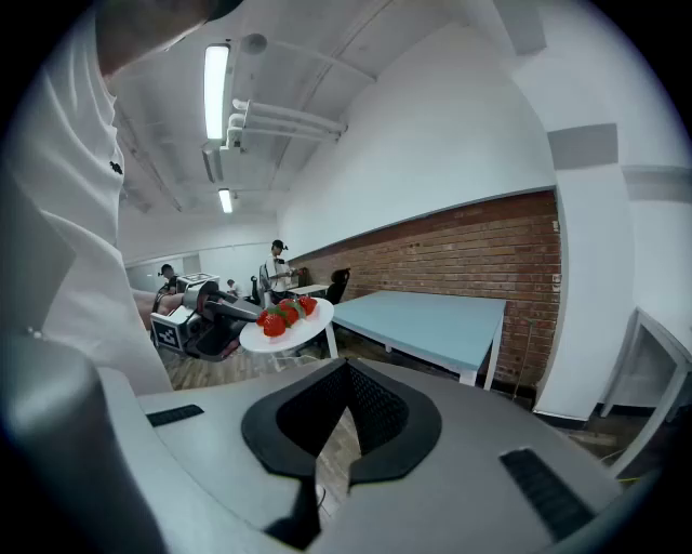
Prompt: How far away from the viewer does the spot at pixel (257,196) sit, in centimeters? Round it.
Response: It's about 328 centimeters away.

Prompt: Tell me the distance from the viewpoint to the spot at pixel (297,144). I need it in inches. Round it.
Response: It's 80 inches away.

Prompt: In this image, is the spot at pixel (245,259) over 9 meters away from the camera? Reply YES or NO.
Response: NO

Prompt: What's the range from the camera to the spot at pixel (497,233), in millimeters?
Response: Its depth is about 838 millimeters.

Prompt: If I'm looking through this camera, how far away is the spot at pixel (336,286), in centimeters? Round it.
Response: About 176 centimeters.

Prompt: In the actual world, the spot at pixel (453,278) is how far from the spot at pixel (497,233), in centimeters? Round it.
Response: About 47 centimeters.

